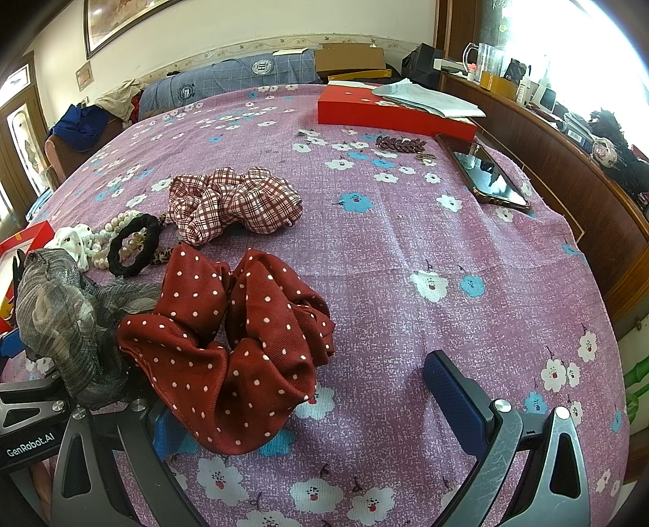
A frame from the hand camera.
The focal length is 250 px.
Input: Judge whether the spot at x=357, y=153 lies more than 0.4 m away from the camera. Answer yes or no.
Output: No.
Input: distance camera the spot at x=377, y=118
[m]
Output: 0.283 m.
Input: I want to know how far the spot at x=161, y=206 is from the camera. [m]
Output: 0.194 m.
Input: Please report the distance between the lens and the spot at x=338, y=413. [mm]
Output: 98 mm.
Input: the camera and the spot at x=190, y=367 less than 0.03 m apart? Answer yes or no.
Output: No.
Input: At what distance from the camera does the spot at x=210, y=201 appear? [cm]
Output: 13.2 cm.
